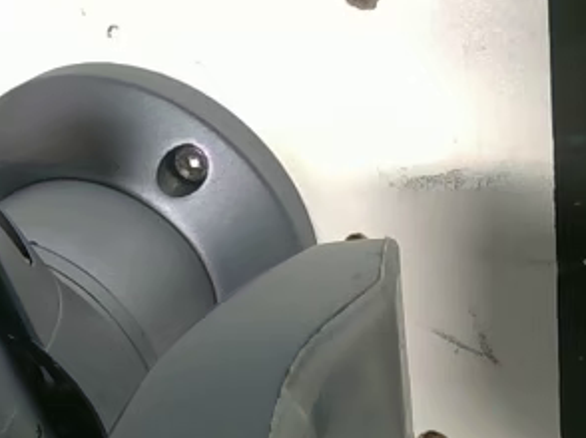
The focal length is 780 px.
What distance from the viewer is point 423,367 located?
222 mm

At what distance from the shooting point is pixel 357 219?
20.7 cm

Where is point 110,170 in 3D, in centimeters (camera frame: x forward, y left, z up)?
(20.6, 4.5, 1.2)

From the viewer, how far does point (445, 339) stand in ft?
0.706

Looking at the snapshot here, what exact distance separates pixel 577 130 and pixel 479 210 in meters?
0.031

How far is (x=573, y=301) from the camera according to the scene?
0.197m

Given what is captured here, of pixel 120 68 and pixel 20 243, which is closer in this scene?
pixel 20 243

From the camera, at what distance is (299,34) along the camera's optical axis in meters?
0.190

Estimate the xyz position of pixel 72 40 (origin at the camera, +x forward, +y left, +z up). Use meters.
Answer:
(0.211, 0.054, 0.044)

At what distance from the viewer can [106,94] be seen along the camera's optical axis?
0.204m

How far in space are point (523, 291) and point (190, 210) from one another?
8.9 centimetres

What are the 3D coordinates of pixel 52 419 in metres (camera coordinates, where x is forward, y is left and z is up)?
(0.154, 0.046, -0.039)

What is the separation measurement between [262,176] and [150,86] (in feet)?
0.114

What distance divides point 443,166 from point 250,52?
0.177 ft

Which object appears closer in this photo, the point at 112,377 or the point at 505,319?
the point at 112,377

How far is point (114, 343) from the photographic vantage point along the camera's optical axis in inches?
6.73

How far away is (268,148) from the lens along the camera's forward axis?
0.205 metres

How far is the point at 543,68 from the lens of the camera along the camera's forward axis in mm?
174

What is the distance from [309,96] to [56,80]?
65 millimetres

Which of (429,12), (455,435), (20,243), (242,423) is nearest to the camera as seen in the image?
(242,423)

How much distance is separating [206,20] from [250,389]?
127 millimetres

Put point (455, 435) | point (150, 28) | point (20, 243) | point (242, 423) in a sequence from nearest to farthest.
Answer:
point (242, 423)
point (20, 243)
point (150, 28)
point (455, 435)
